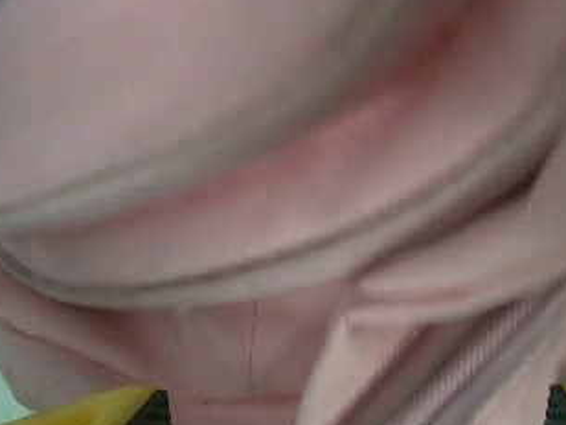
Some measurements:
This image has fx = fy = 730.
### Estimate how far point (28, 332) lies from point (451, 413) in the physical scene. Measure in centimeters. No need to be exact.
11 centimeters

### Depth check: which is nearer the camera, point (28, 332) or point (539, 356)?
point (539, 356)

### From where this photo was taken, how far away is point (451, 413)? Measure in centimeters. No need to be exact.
11 centimeters

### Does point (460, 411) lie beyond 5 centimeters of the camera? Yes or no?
yes

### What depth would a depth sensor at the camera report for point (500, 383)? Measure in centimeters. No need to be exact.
10 centimeters

